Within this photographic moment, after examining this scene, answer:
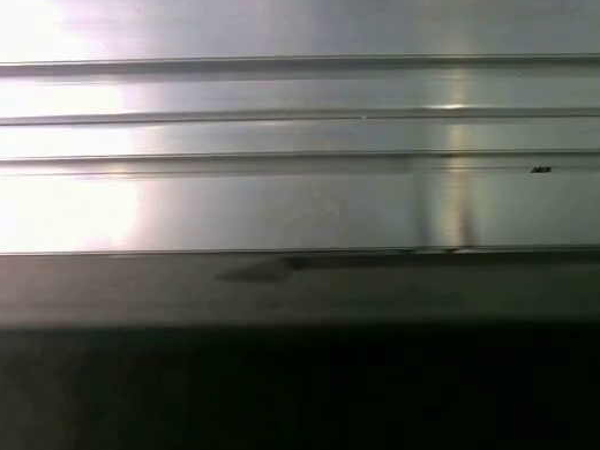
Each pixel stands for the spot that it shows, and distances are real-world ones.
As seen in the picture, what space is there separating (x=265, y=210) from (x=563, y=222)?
0.13 m

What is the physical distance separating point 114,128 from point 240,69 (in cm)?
6.0

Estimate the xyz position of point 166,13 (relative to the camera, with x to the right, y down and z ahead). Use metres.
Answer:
(-0.056, -0.088, 0.192)

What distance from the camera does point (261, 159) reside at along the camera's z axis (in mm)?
202

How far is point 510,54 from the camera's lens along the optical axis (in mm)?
197

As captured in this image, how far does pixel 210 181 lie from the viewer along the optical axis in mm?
202

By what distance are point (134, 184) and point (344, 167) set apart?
93mm

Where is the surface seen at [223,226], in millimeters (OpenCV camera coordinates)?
(-34, 1, 203)

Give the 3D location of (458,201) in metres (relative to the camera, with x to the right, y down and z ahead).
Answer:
(0.070, -0.010, 0.205)

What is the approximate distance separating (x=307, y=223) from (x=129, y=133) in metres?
0.09

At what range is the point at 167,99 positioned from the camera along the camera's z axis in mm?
197

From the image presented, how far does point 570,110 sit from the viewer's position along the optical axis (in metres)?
0.20

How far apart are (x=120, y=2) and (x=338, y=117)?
103 mm

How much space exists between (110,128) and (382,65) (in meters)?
0.12

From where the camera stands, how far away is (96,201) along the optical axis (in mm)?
201

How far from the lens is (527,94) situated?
0.20 meters

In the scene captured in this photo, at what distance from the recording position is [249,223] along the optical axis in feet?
0.67

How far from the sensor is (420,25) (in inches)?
7.70
